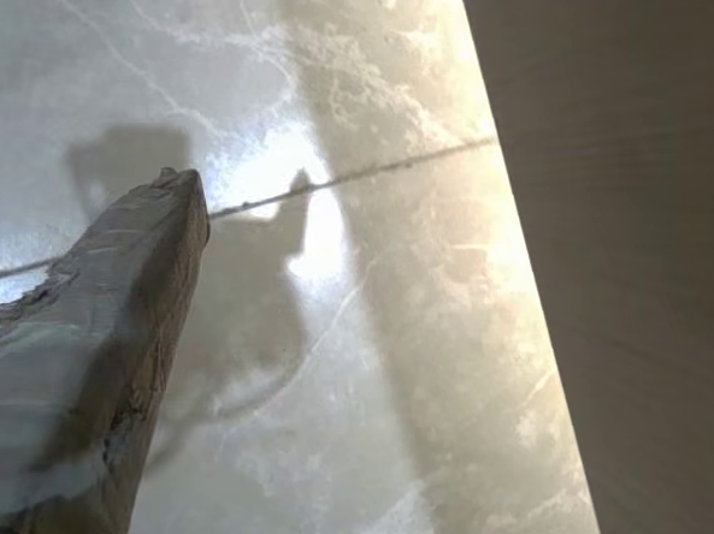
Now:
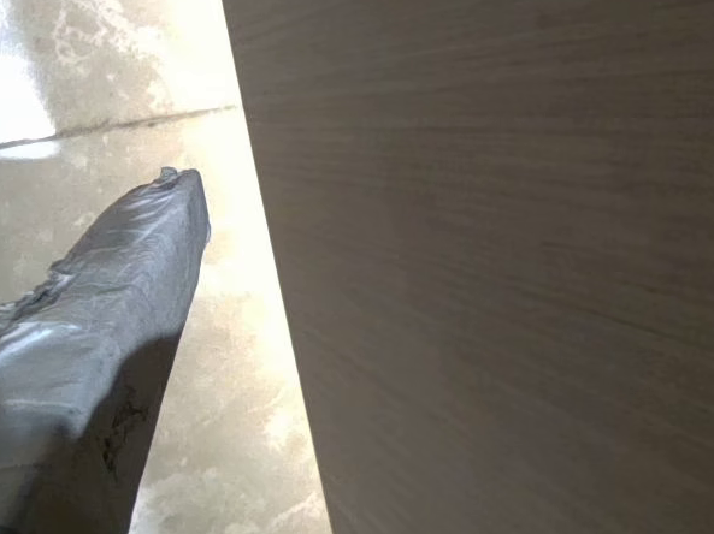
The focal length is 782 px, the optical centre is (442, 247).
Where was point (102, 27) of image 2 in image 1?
[366, 88]
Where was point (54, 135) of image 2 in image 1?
[333, 181]
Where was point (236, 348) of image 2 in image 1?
[489, 356]
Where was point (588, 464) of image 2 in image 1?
out of view
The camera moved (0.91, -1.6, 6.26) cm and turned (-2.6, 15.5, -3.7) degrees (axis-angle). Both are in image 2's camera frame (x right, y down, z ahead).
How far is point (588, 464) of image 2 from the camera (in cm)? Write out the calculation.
Same point in image 1: out of view, so can't triangulate
Depth ≈ 17.5 cm
